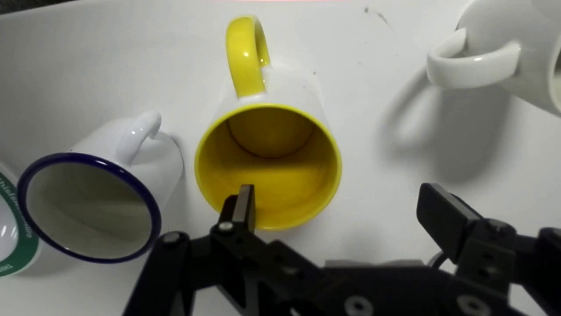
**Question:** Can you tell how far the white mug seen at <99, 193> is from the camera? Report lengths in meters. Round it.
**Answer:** 0.26 m

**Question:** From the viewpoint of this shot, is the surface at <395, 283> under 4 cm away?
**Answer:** no

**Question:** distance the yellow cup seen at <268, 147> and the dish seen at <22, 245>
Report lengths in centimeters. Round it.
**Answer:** 23 cm

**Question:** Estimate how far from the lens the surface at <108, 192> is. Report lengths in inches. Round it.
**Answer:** 10 in

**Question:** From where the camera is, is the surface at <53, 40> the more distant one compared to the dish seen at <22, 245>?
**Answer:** no

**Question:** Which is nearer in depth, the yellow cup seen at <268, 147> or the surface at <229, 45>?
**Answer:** the surface at <229, 45>

